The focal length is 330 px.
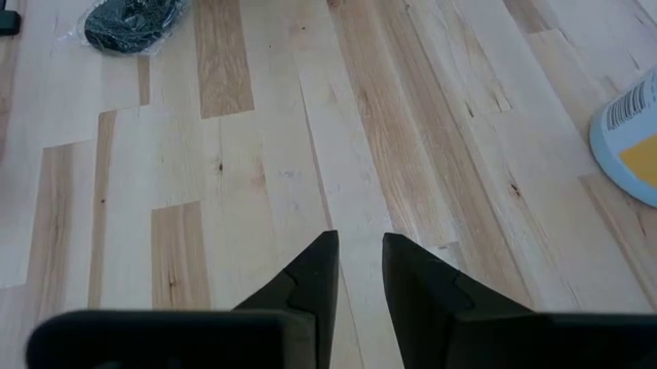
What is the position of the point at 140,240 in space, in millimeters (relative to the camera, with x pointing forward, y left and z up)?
(246, 141, -40)

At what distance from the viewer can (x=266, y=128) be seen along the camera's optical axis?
283mm

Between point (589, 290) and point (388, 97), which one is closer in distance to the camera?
point (589, 290)

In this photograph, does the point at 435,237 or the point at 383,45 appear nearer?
the point at 435,237

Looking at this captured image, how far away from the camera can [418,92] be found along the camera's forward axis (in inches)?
11.64

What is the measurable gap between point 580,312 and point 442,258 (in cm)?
9.6

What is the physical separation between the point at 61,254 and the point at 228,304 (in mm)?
132

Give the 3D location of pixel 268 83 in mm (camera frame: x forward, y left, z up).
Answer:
(301, 55, 92)

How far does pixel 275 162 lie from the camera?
270mm

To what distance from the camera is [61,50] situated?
316 mm

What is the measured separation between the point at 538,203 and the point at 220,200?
246 mm

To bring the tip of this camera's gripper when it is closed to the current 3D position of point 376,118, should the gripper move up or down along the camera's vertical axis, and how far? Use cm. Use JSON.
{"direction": "up", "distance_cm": 7.6}

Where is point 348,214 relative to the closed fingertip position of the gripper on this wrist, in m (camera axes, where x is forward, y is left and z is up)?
(0.144, -0.004, -0.003)

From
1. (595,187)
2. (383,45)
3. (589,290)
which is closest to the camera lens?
(589,290)

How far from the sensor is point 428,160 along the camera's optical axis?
0.270 metres

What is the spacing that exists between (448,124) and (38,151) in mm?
344

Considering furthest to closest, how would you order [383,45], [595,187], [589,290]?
[383,45]
[595,187]
[589,290]

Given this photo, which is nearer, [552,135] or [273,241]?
[273,241]

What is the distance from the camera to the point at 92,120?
11.27 inches

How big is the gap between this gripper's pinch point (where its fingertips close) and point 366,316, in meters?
0.136

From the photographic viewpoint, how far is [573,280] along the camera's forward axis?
9.17 inches

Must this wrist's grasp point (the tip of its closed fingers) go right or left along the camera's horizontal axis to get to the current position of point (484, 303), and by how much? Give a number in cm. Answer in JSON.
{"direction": "right", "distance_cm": 1.8}

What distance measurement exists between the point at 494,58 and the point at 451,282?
30.5 centimetres

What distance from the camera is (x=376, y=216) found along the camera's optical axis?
0.252 meters

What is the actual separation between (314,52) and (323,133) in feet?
0.293

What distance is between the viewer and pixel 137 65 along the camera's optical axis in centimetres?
30.9

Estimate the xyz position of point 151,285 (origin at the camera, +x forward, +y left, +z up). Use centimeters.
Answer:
(23.4, 12.6, -7.0)
